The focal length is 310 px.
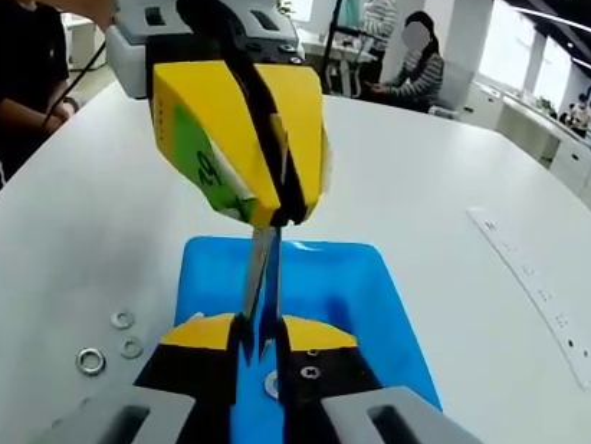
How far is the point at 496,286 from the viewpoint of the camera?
0.264 metres

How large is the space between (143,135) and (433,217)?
0.391 m

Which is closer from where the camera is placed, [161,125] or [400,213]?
[161,125]

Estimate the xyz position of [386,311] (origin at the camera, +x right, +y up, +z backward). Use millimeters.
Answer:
(52, -51, -162)

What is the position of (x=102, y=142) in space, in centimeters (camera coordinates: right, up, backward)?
(-24.9, 9.7, -32.6)

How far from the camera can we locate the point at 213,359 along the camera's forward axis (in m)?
0.080

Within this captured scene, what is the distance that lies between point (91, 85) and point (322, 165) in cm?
358.8

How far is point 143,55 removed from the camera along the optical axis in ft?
0.253

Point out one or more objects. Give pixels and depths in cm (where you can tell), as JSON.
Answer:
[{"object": "blue container", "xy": [368, 303], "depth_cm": 17.9}, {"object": "tweezers", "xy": [262, 267]}]

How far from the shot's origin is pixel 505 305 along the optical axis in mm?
245

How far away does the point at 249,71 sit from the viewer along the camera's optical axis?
0.283 feet

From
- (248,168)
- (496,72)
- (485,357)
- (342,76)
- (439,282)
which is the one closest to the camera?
(248,168)

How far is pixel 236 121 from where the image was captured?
2.67 inches

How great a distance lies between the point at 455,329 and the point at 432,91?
6.579 feet

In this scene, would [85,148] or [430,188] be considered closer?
[85,148]

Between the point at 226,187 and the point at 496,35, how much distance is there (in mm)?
5634

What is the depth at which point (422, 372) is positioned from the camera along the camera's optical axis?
5.07 inches

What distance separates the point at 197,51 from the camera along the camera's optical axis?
7.7 centimetres
